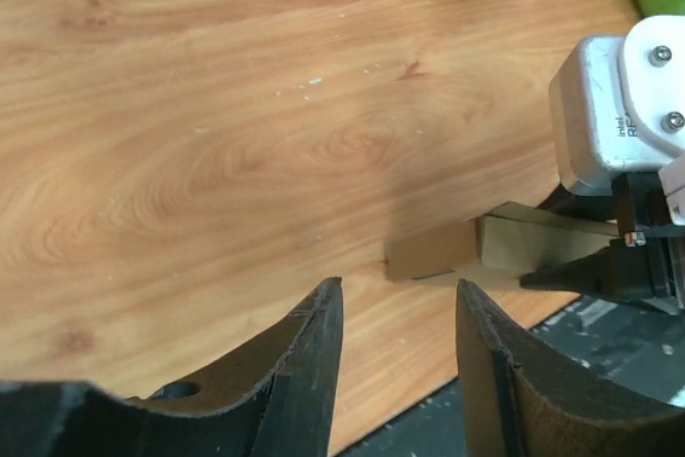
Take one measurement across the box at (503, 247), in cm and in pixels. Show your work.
Actual size ≈ 11.2 cm
Edges: (402, 281), (586, 221)
Apparent size = sqrt((586 - 402)^2 + (281 - 221)^2) = 194 px
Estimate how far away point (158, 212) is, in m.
0.274
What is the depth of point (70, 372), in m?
0.244
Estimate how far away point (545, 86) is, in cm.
43.1
